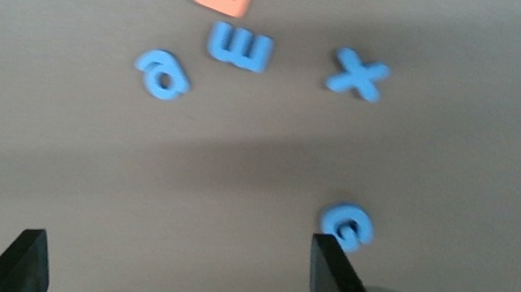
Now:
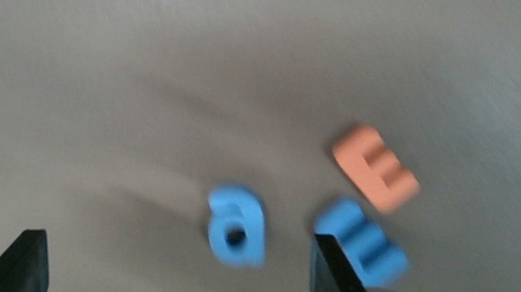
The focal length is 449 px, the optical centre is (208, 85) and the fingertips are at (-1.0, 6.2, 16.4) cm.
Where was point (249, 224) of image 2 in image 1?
[168, 68]
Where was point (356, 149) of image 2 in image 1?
out of view
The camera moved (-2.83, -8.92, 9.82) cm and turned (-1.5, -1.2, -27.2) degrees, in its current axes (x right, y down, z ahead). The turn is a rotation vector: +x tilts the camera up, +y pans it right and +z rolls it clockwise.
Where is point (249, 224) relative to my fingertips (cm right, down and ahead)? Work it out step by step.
Match in image 1: (168, 68)
Lens distortion: small
With the camera's turn undone = (168, 68) rotated by (1.5, 1.2, 27.2) degrees = (192, 42)
Parallax in y = 42 − 224 = -182 px
Pixels from centre = 42 − 85 = -43 px
Depth = (focal length × move down − pixels from centre × move ahead) / parallax = (449 × (-8.92) − (-43) × 9.82) / (-182) = (-4005.08 − (-422.26)) / (-182) = -3582.82 / (-182) = 19.7 cm
Right of the camera = (x − centre x) × depth / focal length = (249 − 208) × 19.7 / 449 = 1.8 cm
Down from the camera = (y − centre y) × depth / focal length = (224 − 85) × 19.7 / 449 = 6.1 cm
From the fingertips = (right, down, depth) − fingertips = (1.8, 6.1, 19.7) − (-1.0, 6.2, 16.4) = (2.8, -0.1, 3.3) cm
Would the fingertips close on that exact spot? no
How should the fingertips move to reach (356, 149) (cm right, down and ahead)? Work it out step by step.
Match in image 1: out of view, so can't triangulate
Estimated depth ≈ 18.3 cm
Right of the camera = (x − centre x) × depth / focal length = (356 − 208) × 18.3 / 449 = 6.0 cm
Down from the camera = (y − centre y) × depth / focal length = (149 − 85) × 18.3 / 449 = 2.6 cm
From the fingertips = (right, down, depth) − fingertips = (6.0, 2.6, 18.3) − (-1.0, 6.2, 16.4) = (7.0, -3.6, 1.9) cm
Would the fingertips close on that exact spot? no
